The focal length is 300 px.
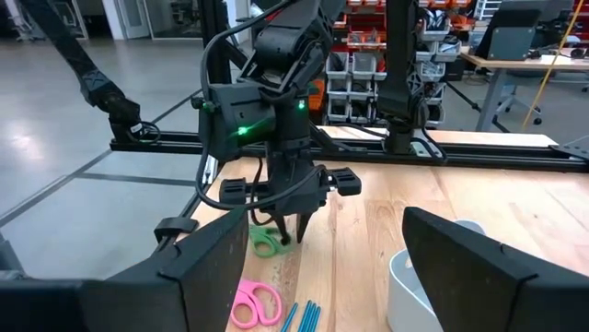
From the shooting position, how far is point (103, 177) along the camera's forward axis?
2.241m

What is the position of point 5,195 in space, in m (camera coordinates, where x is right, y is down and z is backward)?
(-2.018, 0.191, -2.042)

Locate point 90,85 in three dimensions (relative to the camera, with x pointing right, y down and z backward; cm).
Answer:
(-40.5, -16.3, -58.0)

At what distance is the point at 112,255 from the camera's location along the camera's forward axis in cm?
154.7

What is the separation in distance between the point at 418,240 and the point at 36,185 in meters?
2.830

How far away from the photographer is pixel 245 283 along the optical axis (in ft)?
1.177

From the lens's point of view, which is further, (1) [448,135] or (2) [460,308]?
(1) [448,135]

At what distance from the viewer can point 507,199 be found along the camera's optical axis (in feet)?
1.647

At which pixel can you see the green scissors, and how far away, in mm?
(267, 242), 418 mm

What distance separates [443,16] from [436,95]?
0.509 m

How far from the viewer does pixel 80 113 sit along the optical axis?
3.405 metres

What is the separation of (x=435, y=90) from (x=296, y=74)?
6.683 ft

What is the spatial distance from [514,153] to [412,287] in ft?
1.450

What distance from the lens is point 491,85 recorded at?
7.328 feet

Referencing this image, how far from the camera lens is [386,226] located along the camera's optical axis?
1.479 ft

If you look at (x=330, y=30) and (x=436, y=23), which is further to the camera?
(x=436, y=23)

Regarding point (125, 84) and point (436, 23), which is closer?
point (436, 23)

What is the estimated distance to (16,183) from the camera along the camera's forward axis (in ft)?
7.149
